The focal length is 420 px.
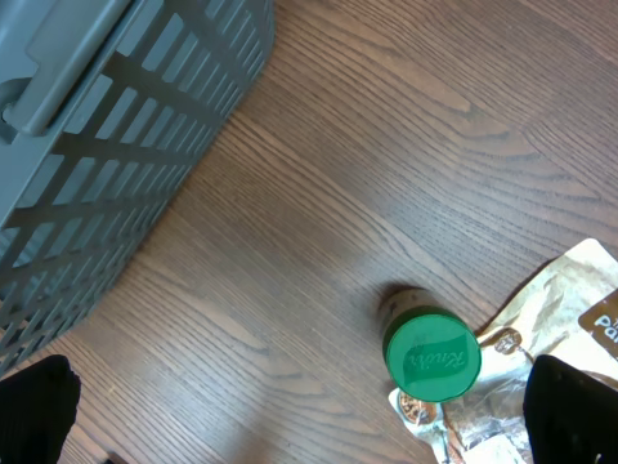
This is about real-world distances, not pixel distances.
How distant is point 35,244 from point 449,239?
317mm

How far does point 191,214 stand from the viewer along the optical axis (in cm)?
39.5

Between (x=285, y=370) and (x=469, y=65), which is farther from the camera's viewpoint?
(x=285, y=370)

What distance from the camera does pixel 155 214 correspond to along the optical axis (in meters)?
0.341

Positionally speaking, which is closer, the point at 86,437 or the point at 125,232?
the point at 125,232

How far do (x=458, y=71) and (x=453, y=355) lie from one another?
0.236 metres

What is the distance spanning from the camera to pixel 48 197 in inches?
6.58

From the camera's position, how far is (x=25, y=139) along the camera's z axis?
13.5 cm

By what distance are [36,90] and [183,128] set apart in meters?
0.133

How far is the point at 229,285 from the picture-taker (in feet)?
1.304

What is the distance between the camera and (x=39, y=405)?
80mm

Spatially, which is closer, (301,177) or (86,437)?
(301,177)

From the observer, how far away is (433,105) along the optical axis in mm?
371

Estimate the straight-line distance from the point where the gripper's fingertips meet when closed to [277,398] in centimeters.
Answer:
33.4

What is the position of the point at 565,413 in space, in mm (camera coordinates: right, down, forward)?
(43, 30, 72)

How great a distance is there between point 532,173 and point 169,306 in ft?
1.158

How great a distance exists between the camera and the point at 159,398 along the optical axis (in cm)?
41.3

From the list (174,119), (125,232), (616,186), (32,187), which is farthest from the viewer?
(616,186)

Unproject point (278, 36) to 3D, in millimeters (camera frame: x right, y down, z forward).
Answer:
(-28, -177, 377)

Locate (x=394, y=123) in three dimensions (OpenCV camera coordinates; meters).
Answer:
(0.075, -0.096, 0.375)

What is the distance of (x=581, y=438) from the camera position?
72 millimetres

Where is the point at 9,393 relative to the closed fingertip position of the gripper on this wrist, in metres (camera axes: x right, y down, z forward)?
(-0.047, -0.005, -0.023)

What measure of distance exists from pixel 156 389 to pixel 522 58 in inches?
17.96

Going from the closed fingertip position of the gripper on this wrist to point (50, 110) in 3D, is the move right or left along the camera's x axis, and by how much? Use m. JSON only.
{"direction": "left", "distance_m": 0.077}

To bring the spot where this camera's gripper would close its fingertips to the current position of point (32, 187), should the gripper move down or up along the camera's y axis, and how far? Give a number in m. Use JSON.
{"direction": "up", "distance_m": 0.051}

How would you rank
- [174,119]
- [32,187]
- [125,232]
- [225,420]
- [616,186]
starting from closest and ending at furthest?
[32,187], [174,119], [125,232], [616,186], [225,420]

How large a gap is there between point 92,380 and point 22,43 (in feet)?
1.128
